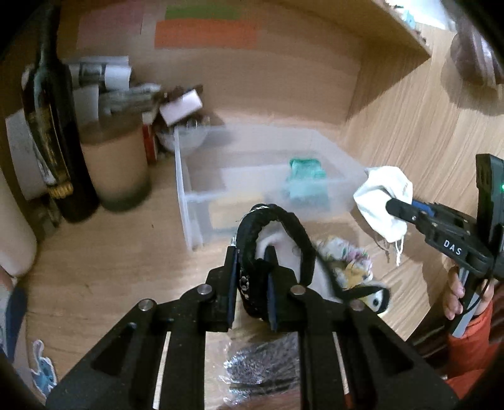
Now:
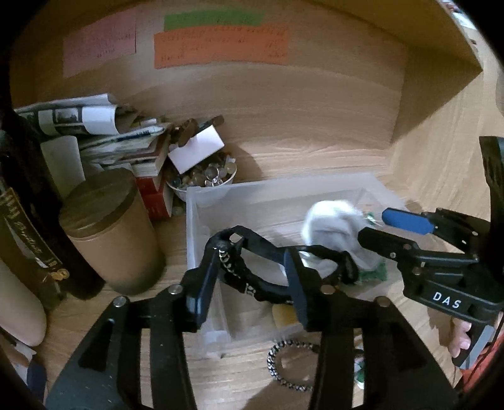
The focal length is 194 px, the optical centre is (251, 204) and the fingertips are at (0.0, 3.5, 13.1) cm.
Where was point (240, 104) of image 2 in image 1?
[218, 79]
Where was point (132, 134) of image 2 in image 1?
[137, 90]
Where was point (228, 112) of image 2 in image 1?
[207, 85]
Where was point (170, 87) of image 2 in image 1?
[164, 63]
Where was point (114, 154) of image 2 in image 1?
[122, 104]
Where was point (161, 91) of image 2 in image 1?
[157, 66]
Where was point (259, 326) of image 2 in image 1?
[224, 223]
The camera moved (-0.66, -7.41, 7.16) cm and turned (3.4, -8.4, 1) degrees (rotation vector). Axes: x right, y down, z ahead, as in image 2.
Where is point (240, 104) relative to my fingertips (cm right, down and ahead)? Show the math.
In image 1: (218, 79)
Lens distortion: too large to triangulate
Depth ≈ 28.0 cm
Right of the camera ≈ -1.8 cm
Down from the camera ≈ -15.9 cm
Offset = (right, down, depth) − fingertips = (-1.8, -15.9, 28.0) − (0.0, 3.5, 13.1) = (-1.8, -19.4, 14.9) cm
Between the fingers? no
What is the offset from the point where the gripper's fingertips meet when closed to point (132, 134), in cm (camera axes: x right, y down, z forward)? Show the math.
In image 1: (137, 90)
Lens distortion: too large to triangulate
Depth ≈ 17.2 cm
Right of the camera ≈ -13.0 cm
Down from the camera ≈ -7.6 cm
Offset = (right, down, depth) − fingertips = (-13.0, -7.6, 17.2) − (0.0, 3.5, 13.1) = (-13.0, -11.1, 4.1) cm
Between the fingers? no
